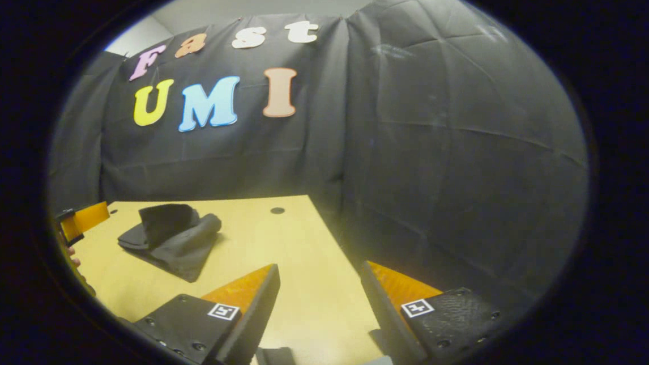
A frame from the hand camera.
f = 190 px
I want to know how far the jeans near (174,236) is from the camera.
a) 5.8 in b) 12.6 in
b
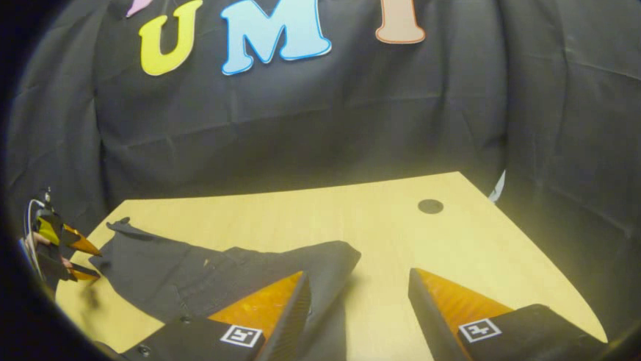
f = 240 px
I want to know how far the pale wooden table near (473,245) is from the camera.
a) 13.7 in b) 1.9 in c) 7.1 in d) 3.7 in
a
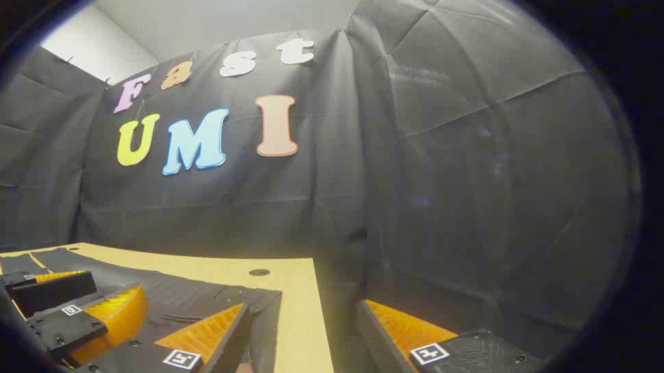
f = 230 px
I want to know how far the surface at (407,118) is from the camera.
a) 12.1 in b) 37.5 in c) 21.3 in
c
